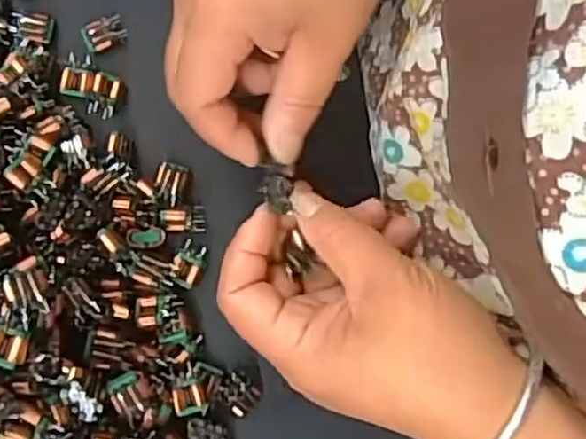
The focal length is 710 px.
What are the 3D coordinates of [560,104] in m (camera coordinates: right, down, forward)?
(0.074, -0.034, 0.212)

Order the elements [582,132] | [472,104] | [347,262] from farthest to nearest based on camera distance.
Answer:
1. [347,262]
2. [472,104]
3. [582,132]

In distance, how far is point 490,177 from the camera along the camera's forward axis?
232 mm

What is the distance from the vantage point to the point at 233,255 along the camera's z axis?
291 millimetres

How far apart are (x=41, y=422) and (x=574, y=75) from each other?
0.20 meters

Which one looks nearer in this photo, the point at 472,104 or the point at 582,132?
the point at 582,132

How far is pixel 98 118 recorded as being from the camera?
0.32 meters

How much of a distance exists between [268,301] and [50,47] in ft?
0.51

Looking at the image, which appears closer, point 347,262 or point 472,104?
point 472,104

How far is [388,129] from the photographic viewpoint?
0.29 m

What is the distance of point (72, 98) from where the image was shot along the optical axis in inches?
12.46

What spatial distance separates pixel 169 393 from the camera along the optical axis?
30.4 centimetres

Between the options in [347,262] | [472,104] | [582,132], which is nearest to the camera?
[582,132]

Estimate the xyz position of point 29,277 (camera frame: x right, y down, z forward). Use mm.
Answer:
(-95, 21, 250)

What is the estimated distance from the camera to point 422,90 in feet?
0.89

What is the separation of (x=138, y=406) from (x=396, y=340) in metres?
0.10

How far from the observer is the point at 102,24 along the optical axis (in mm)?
316

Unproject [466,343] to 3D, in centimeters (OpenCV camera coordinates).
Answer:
(5.7, 4.0, 26.5)

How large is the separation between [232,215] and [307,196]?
5.1 cm

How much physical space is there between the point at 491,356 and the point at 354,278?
2.04 inches

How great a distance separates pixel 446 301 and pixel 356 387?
0.04 meters

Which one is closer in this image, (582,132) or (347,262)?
(582,132)

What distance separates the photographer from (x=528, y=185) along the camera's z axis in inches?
8.85
